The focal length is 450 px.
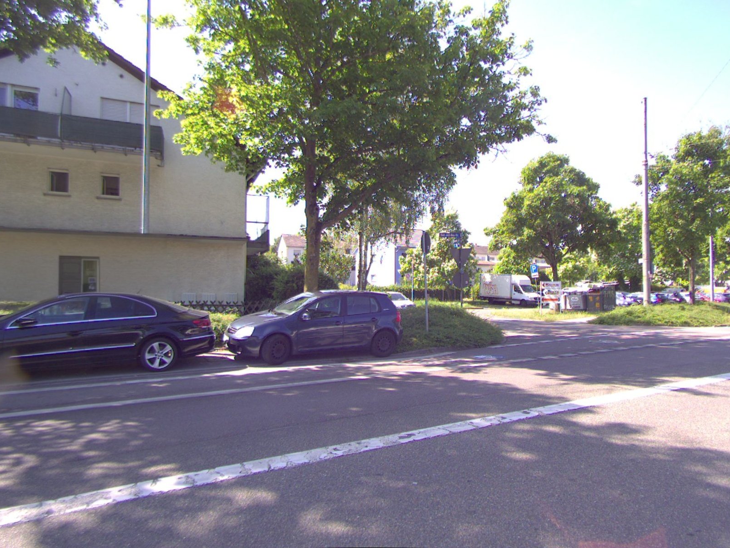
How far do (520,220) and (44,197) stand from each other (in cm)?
2446

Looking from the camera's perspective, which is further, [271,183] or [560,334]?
[271,183]

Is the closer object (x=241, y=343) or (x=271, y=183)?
(x=241, y=343)

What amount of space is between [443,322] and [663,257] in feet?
93.2

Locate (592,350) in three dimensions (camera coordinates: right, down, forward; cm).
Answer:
(530, 172, 1034)

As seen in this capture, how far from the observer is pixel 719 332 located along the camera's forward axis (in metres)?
14.5

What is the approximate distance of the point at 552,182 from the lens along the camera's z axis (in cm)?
2568

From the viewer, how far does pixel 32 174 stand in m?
16.0

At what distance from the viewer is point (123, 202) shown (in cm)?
1699

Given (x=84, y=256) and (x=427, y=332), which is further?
(x=84, y=256)

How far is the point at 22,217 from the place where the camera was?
623 inches

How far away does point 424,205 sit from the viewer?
23026 millimetres

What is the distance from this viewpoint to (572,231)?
101 ft

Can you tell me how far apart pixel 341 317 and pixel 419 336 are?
2.70 m

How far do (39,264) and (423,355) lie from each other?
14290 mm

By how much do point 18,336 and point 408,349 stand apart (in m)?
7.72

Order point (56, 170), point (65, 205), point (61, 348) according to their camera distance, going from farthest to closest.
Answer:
point (56, 170), point (65, 205), point (61, 348)

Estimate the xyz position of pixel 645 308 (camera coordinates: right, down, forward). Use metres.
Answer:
(13.18, 1.55, 20.82)

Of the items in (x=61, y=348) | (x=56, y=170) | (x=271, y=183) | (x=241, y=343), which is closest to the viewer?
(x=61, y=348)

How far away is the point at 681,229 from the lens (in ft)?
74.1

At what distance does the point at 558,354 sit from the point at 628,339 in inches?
167

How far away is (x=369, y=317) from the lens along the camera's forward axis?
33.9ft

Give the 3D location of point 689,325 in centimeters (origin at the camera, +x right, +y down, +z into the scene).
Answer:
(1267, 193, 1728)
